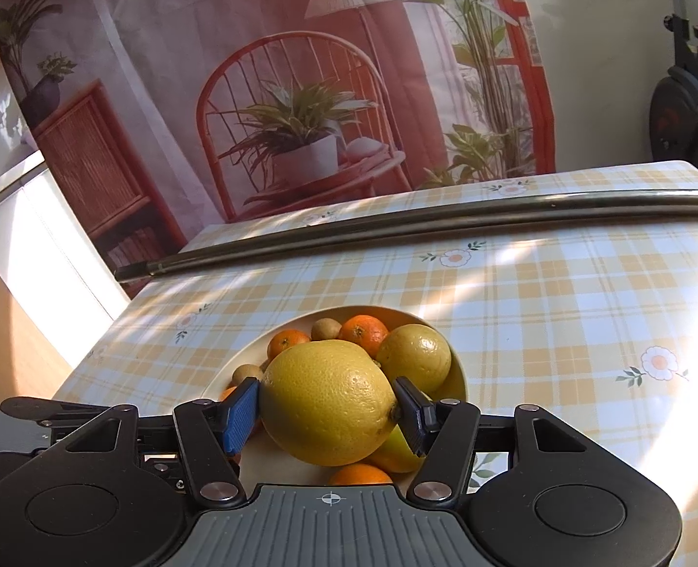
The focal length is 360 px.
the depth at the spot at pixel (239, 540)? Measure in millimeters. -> Estimated at 43 millimeters.
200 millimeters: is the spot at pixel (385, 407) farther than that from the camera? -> No
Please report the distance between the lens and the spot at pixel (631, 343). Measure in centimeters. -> Its depth is about 19.5 centimeters.
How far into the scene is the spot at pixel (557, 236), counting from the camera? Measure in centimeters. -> 31.4 centimeters from the camera.
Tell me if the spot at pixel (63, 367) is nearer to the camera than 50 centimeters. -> No
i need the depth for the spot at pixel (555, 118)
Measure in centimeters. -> 93.9 centimeters.
